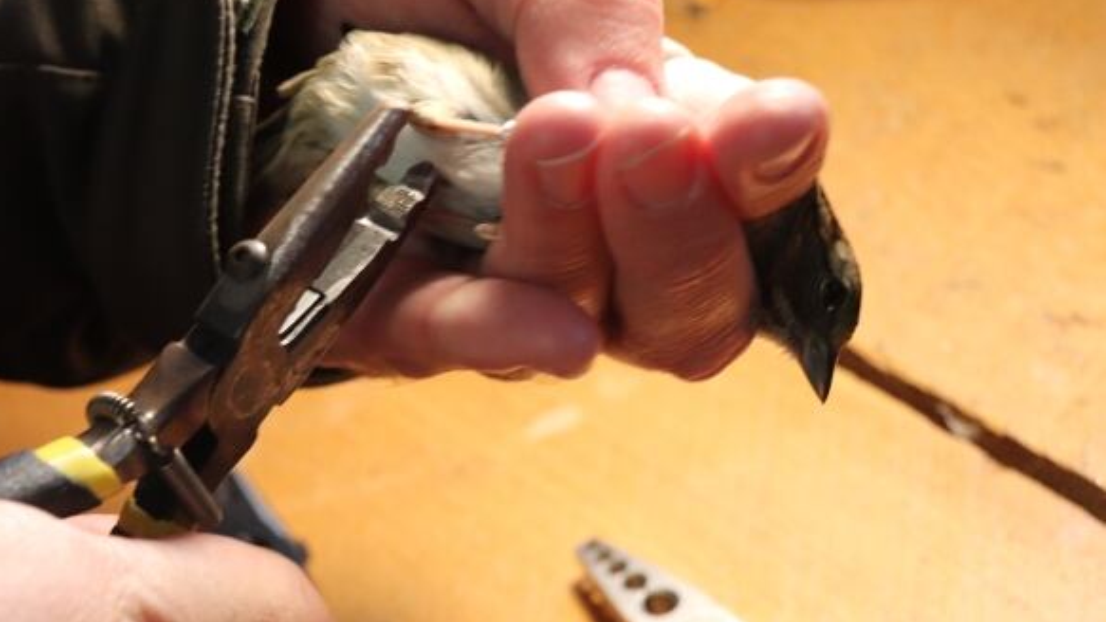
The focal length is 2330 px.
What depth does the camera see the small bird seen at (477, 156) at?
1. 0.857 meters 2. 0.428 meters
2. 0.428 meters
